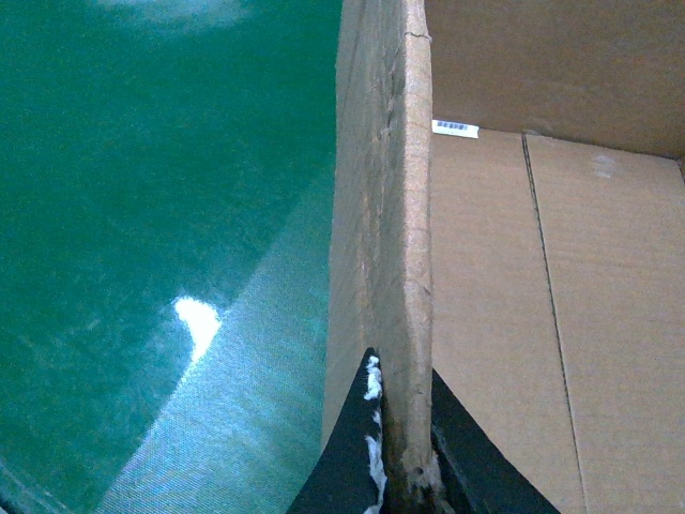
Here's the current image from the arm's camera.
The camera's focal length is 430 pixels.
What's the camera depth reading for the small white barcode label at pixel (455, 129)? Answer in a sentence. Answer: In camera coordinates, the small white barcode label at pixel (455, 129) has a depth of 34.5 centimeters.
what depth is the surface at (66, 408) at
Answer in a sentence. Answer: The range from the camera to the surface at (66, 408) is 24.3 centimeters.
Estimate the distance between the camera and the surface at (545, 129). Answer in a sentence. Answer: Seen from the camera, the surface at (545, 129) lies at a depth of 34.7 centimeters.
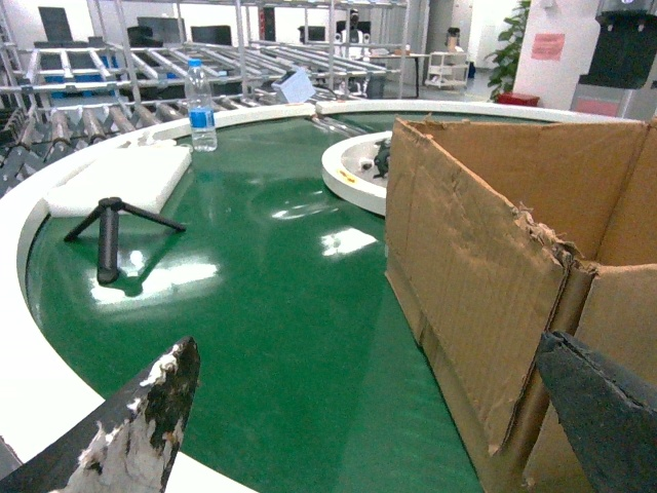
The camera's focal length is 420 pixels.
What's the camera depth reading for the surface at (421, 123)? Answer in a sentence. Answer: In camera coordinates, the surface at (421, 123) has a depth of 45.4 centimeters.
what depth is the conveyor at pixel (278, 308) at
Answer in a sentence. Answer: The range from the camera to the conveyor at pixel (278, 308) is 48.6 centimeters.
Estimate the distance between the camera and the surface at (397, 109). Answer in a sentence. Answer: Seen from the camera, the surface at (397, 109) lies at a depth of 160.7 centimeters.
